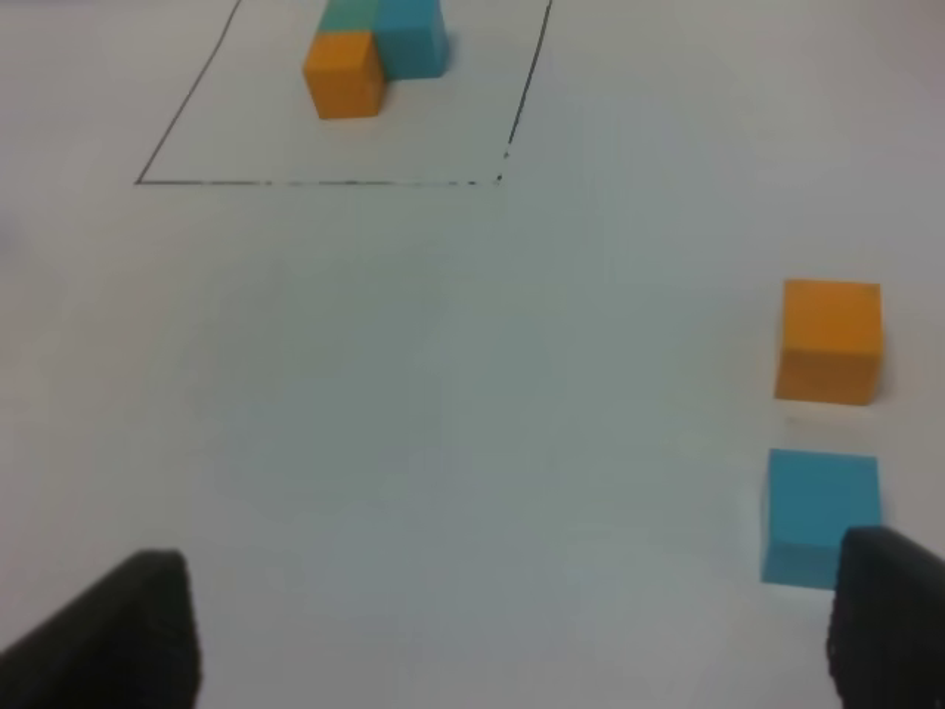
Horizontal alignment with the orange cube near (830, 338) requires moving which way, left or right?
Right
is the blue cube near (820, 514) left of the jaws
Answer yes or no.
No
